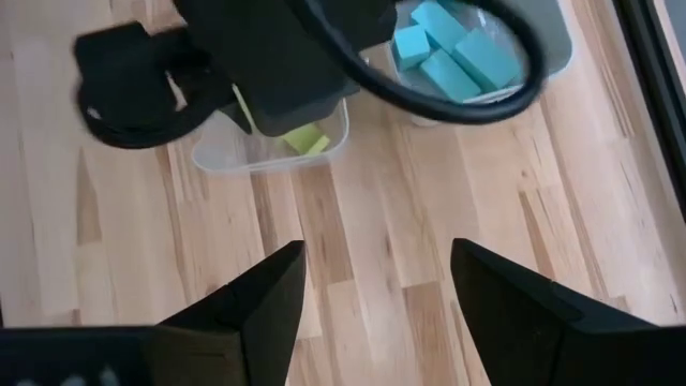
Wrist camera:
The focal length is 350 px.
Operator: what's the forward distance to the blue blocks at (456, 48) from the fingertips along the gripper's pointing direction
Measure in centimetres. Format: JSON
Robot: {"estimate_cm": 26.6}
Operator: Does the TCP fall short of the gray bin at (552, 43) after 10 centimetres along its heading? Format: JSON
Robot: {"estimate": true}
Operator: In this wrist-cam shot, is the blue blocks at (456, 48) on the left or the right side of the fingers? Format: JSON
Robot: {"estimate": "right"}
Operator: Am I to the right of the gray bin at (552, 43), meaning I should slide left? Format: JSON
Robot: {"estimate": false}
